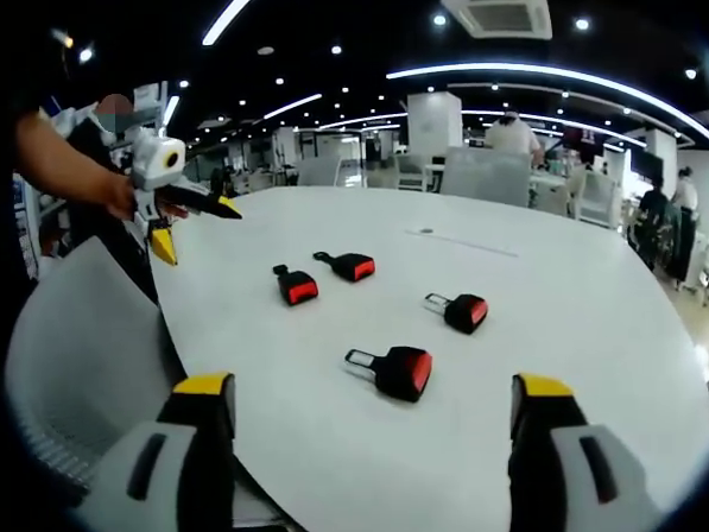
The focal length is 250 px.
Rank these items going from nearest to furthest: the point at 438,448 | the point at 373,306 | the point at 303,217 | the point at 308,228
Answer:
1. the point at 438,448
2. the point at 373,306
3. the point at 308,228
4. the point at 303,217

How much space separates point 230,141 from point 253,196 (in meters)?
5.518

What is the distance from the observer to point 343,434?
17.7 cm

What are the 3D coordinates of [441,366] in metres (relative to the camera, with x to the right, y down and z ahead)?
(0.091, 0.106, 0.236)

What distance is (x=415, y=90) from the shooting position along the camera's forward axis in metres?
4.372

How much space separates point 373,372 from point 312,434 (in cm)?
8.6

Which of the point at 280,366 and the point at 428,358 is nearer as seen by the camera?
the point at 428,358

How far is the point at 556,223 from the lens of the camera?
0.672 meters

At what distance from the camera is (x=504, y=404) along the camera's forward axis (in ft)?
0.582

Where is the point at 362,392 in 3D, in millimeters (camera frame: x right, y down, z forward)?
(7, 122, 218)

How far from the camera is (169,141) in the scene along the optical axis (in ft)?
0.779

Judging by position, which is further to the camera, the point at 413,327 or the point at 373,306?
the point at 373,306

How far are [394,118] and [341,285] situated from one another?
252.16 inches

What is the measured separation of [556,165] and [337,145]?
205.87 inches

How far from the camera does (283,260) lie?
52.3cm

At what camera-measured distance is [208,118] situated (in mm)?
4555

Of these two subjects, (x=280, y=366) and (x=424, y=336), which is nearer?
(x=280, y=366)

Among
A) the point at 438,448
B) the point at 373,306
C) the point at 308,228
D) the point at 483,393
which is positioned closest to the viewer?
the point at 438,448

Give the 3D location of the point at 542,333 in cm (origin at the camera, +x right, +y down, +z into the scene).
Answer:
(24.4, 8.8, 25.0)

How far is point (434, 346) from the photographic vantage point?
0.873ft

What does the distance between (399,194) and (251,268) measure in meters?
0.876

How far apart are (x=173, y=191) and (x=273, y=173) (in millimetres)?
5948

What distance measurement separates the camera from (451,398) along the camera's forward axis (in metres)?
0.198
